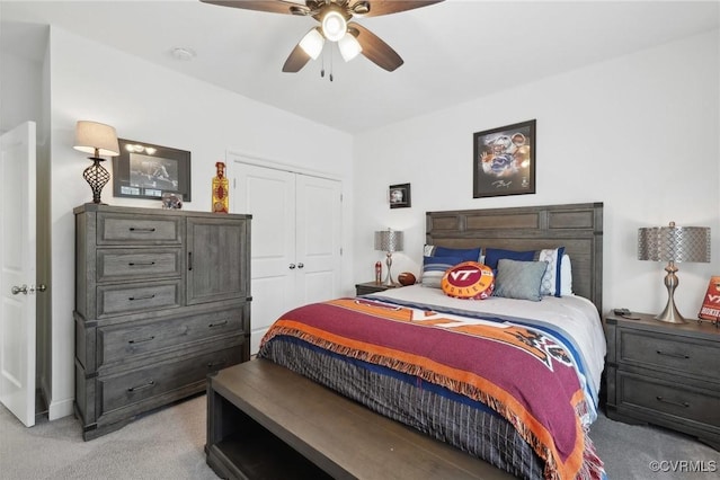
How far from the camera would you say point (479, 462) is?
1212 millimetres

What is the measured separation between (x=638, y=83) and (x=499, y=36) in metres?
1.24

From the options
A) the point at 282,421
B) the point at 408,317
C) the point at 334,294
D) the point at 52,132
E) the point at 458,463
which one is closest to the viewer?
the point at 458,463

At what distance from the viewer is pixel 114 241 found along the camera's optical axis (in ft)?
7.17

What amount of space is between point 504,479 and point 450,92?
3225 mm

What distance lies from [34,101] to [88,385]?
7.88ft

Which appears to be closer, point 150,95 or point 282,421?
point 282,421

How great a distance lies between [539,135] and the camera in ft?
10.3

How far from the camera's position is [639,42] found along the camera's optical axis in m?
2.50

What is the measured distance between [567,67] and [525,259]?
5.59ft

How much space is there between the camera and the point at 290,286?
157 inches

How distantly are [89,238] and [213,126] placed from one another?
1601mm

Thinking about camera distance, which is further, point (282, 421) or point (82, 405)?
point (82, 405)

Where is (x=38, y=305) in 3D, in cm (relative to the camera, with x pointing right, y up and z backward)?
(-260, -53, -267)

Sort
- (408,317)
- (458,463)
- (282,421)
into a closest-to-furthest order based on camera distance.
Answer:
(458,463), (282,421), (408,317)

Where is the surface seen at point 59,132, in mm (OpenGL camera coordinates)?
(-2136, 764, -2344)

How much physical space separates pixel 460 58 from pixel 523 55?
50cm

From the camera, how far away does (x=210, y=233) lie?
2.67 meters

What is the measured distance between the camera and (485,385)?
125cm

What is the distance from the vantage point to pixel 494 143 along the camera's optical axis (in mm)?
3375

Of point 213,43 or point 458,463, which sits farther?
point 213,43

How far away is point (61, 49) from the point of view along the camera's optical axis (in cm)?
234

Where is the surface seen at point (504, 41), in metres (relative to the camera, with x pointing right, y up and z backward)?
(1.07, 1.48, -2.46)
